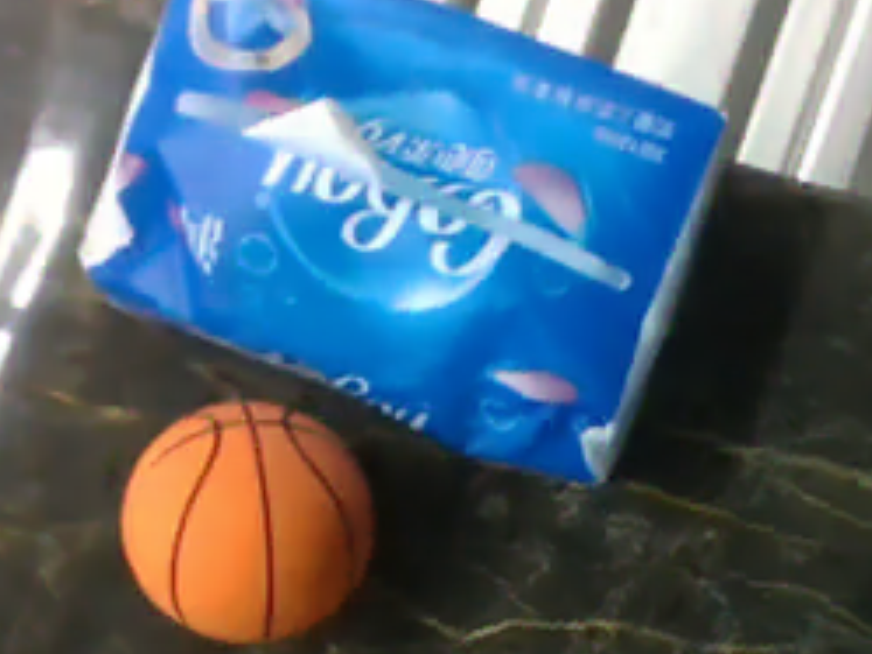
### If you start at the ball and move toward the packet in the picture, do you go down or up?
up

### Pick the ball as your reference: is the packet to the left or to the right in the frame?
right

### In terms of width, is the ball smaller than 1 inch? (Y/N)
N

